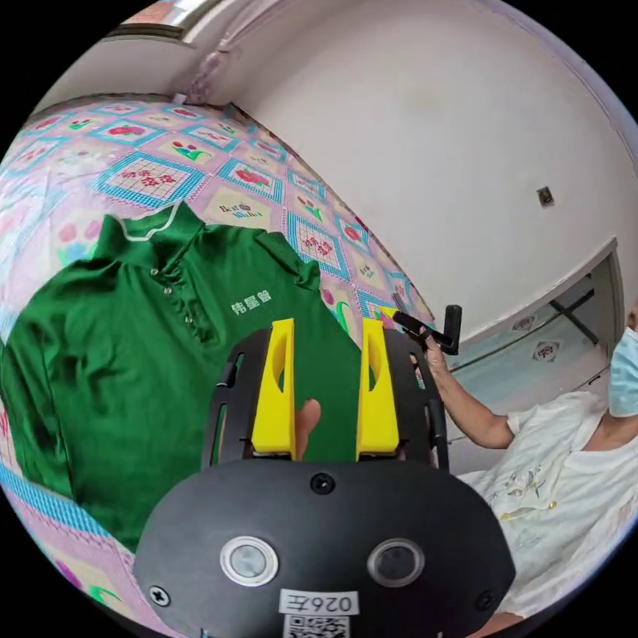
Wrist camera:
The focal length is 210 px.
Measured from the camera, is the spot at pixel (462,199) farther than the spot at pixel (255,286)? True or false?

True

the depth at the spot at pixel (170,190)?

~0.353 metres

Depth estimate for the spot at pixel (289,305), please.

~0.426 metres

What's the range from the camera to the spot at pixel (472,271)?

~0.936 metres

